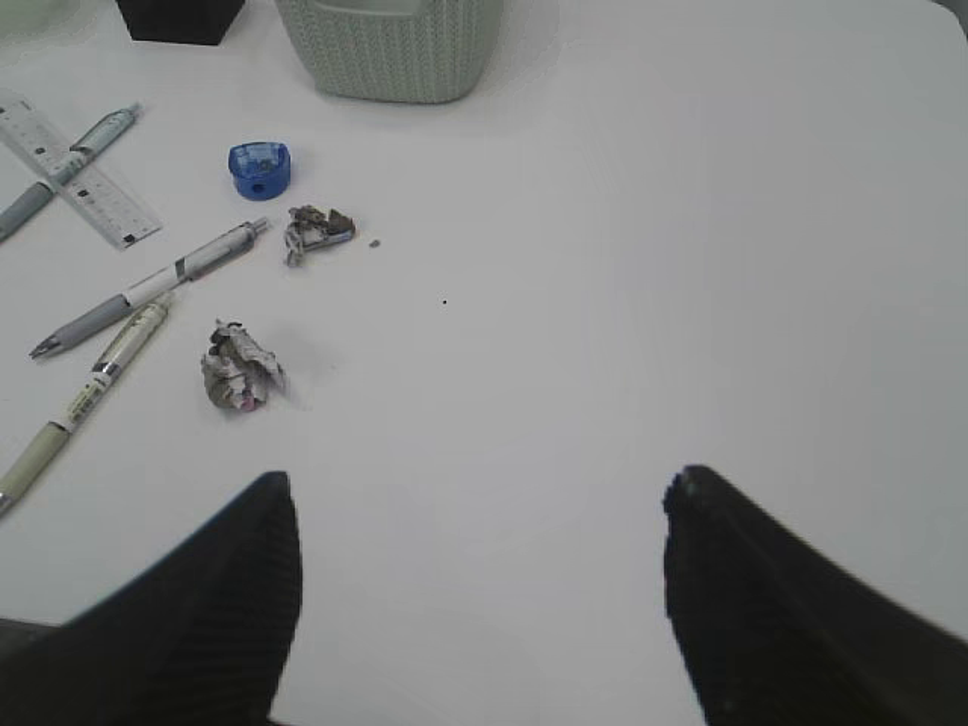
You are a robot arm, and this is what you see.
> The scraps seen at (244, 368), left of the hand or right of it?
left
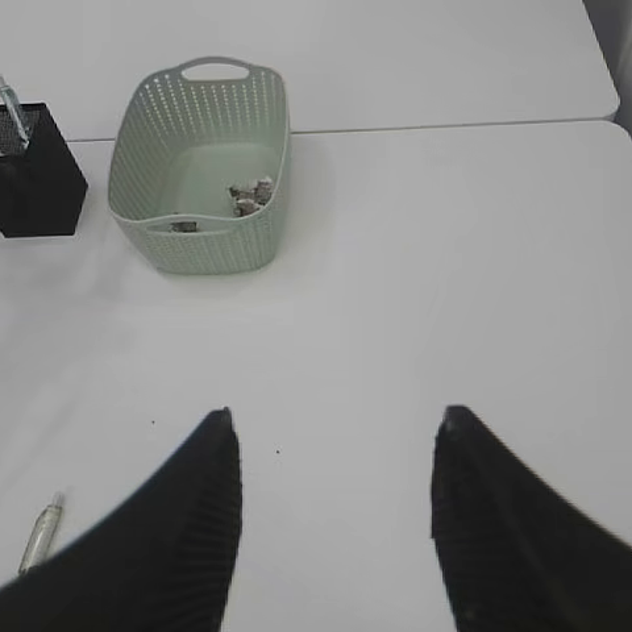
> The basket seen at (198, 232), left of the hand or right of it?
left
